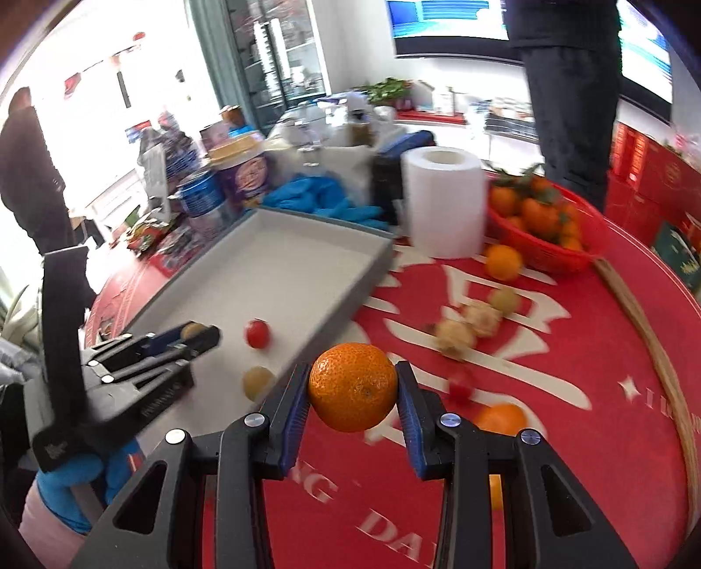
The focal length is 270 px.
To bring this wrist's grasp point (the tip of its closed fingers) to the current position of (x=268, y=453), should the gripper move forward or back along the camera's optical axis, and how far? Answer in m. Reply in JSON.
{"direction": "back", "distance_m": 0.064}

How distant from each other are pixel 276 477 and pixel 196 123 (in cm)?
281.4

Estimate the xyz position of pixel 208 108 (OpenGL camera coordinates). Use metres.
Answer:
(-1.333, 1.756, -1.760)

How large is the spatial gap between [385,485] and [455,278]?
191 millimetres

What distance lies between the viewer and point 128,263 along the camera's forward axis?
41.5 centimetres

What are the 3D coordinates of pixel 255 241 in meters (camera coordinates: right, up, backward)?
(-0.132, 0.078, -0.341)

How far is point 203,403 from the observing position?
19.1 centimetres

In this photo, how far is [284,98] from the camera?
171.7 cm

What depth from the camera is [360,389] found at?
9.5 centimetres

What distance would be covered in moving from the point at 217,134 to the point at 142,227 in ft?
0.870

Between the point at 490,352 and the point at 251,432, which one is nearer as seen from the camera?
the point at 251,432

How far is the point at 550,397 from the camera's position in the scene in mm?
153

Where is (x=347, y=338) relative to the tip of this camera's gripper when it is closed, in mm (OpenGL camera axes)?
(-6, 4, -92)

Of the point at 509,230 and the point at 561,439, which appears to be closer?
the point at 561,439

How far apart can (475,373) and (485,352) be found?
21 millimetres

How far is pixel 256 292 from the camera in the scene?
0.273 m

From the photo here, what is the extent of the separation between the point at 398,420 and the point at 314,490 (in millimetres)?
74

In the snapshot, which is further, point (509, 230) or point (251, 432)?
point (509, 230)

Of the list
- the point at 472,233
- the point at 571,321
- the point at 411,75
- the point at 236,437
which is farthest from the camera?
the point at 411,75

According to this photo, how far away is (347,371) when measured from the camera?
9.9cm

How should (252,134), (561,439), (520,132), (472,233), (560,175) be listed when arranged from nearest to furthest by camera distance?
(561,439)
(472,233)
(252,134)
(560,175)
(520,132)

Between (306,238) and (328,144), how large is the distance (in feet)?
0.392

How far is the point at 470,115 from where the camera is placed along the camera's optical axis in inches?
45.72

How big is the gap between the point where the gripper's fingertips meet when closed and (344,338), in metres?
0.093

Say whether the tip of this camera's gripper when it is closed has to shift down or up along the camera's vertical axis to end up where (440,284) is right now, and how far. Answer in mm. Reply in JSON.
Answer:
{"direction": "up", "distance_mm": 50}

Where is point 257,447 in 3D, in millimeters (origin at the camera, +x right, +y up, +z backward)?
(-28, -43, -67)

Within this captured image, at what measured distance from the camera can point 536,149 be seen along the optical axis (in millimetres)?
1022
